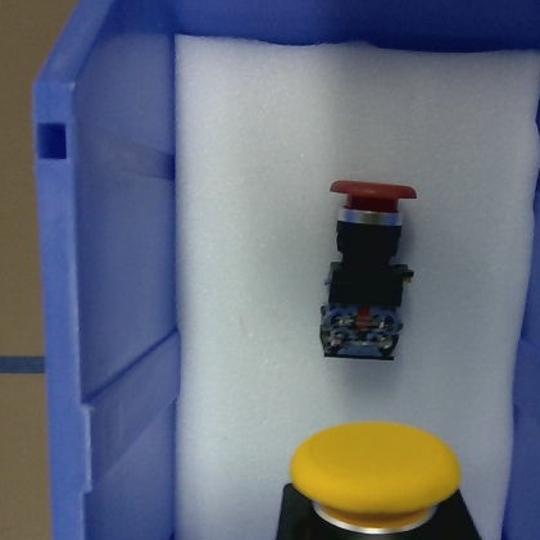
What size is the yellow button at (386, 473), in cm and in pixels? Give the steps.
Actual size ≈ 3.9 cm
Edges: (291, 473), (458, 473)
Size in pixels = 458 − 291 = 167 px
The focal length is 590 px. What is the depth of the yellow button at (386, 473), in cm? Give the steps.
Distance = focal length × actual size ÷ size in pixels = 590 × 3.9 ÷ 167 = 13.8 cm
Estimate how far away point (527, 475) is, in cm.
28.4
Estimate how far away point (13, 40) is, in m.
0.298
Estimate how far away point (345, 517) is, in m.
0.135
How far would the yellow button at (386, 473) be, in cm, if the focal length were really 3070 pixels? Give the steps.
Distance = focal length × actual size ÷ size in pixels = 3070 × 3.9 ÷ 167 = 71.7 cm
